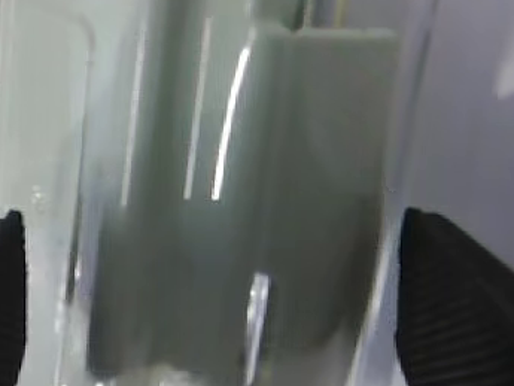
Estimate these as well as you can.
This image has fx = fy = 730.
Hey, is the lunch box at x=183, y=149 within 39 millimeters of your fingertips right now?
yes
